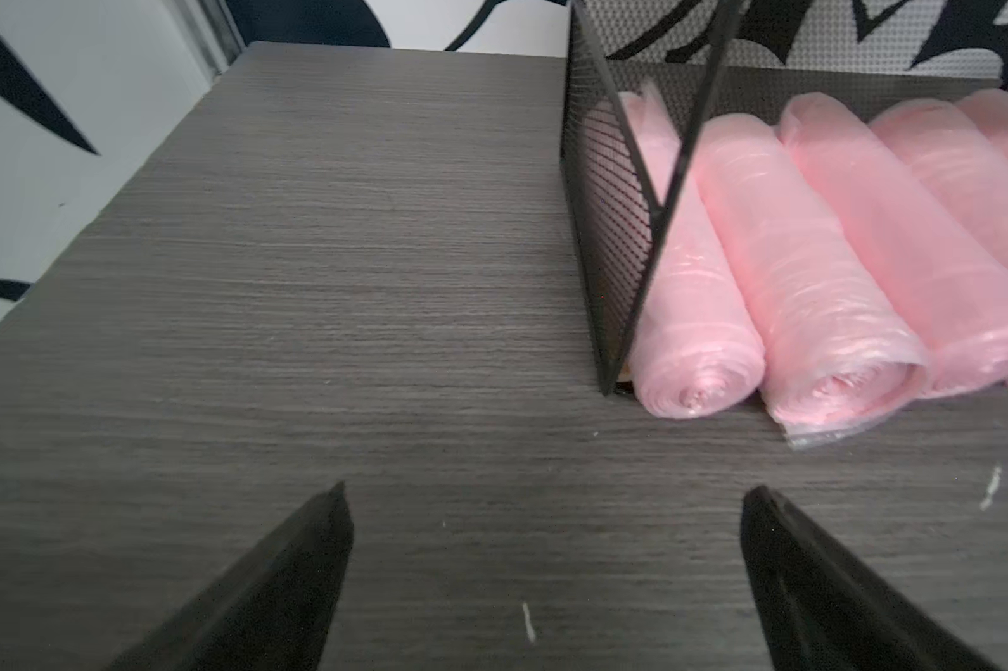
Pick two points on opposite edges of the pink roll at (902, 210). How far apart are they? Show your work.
Actual size ~ 13.4 cm
Edge pixels: (846, 108), (997, 381)
Size in pixels = sqrt((997 - 846)**2 + (381 - 108)**2) = 312 px
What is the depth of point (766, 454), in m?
0.170
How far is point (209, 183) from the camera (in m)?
0.261
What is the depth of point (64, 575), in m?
0.137
